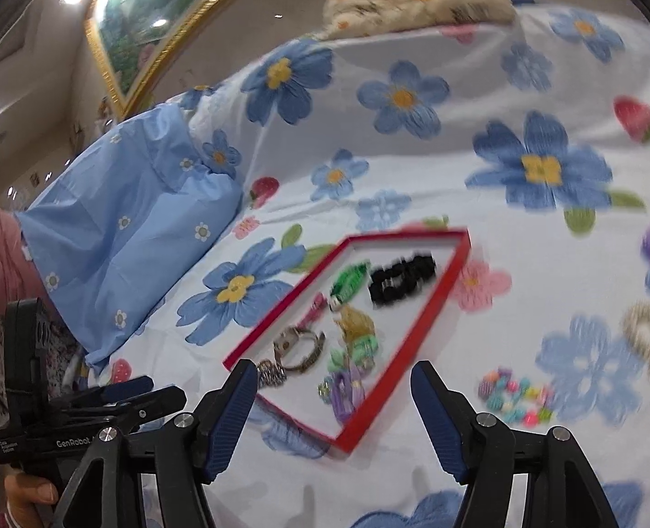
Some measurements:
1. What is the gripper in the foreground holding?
Nothing
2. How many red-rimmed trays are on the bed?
There is one red-rimmed tray.
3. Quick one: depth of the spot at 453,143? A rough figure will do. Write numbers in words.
Nineteen inches
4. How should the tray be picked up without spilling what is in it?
Grip it firmly by its raised rim and keep it level as you lift.
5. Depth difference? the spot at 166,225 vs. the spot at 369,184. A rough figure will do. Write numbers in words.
Five inches
